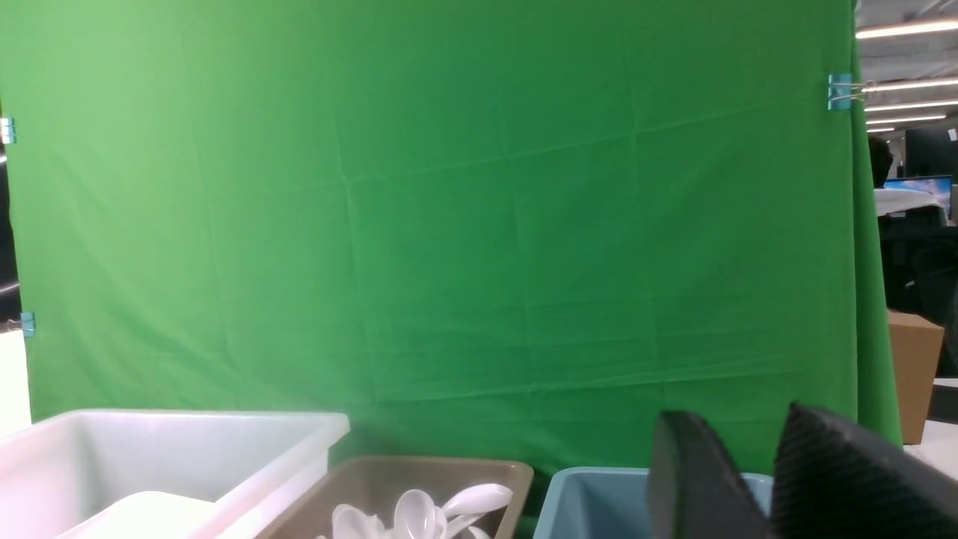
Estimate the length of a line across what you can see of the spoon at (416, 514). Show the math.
Physical size ≈ 3.9 cm
Endpoints: (394, 514), (435, 514)
Apparent size = 435 − 394 = 41 px
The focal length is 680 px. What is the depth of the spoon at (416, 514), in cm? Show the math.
Distance from the camera = focal length × physical size / apparent size = 680 × 3.9 / 41 = 64.7 cm
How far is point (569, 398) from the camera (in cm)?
72.8
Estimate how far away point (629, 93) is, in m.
0.671
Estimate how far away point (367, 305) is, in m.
0.778
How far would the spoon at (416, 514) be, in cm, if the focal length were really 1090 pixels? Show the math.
Distance from the camera = focal length × physical size / apparent size = 1090 × 3.9 / 41 = 103.7 cm
